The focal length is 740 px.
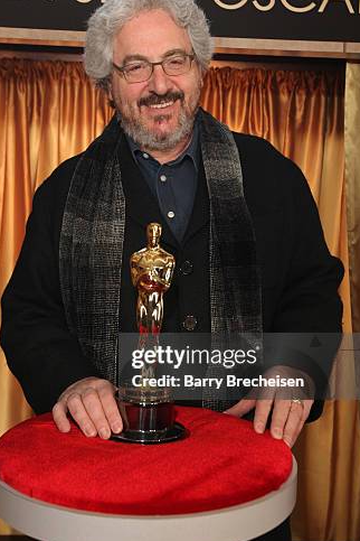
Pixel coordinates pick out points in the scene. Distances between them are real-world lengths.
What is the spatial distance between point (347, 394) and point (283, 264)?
0.90 metres

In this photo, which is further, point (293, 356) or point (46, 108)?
point (46, 108)

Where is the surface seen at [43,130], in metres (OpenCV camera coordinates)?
(-0.43, -0.44, 2.30)

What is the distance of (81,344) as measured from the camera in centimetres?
138

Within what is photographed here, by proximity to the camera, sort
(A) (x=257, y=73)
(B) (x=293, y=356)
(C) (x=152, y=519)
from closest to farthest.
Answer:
(C) (x=152, y=519), (B) (x=293, y=356), (A) (x=257, y=73)

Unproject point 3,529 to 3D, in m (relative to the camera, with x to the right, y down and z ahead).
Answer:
(-0.55, 0.81, 2.36)

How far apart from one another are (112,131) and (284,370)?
2.11 feet

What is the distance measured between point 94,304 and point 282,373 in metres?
0.40

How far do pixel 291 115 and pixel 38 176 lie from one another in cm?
81

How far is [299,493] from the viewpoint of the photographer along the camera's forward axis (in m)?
2.41

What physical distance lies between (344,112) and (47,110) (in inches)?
35.4

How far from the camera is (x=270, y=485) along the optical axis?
0.88m

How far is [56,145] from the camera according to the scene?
2.30 meters

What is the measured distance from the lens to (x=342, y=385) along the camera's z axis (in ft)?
7.19

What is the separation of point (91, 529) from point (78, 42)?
49.7 inches

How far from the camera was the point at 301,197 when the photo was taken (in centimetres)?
152

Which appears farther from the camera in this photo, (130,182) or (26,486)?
(130,182)

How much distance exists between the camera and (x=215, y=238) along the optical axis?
4.47 feet

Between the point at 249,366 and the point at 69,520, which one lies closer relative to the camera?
the point at 69,520

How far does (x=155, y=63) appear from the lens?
131cm

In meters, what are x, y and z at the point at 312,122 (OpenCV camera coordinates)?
(0.41, -0.46, 2.31)

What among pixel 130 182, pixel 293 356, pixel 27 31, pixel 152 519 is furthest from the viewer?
pixel 27 31

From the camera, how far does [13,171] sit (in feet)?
7.58
